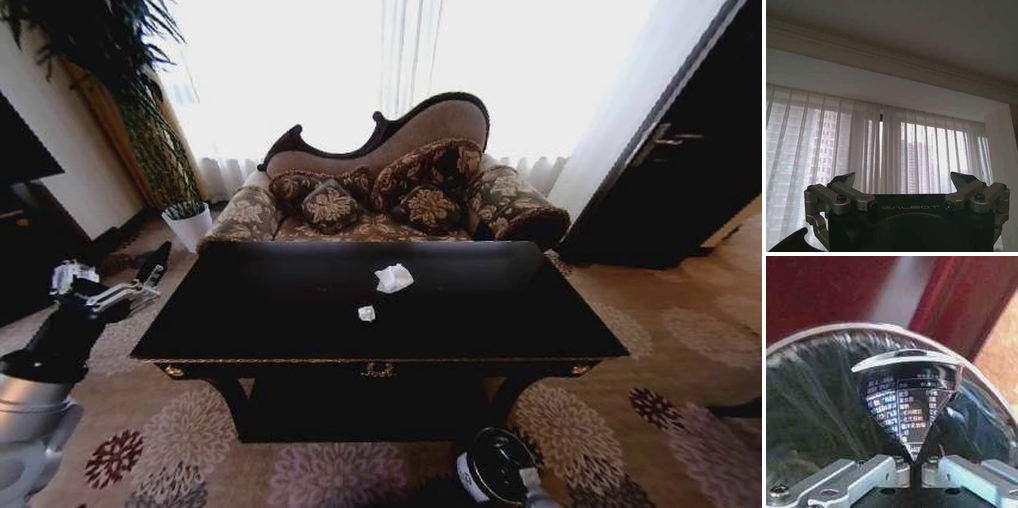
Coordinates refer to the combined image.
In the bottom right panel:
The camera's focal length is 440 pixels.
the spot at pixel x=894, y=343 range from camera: 12.7in
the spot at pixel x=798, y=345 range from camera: 11.6in
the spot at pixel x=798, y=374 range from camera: 12.1in
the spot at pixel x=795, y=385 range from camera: 12.2in
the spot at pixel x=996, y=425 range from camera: 12.8in
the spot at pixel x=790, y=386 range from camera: 12.1in
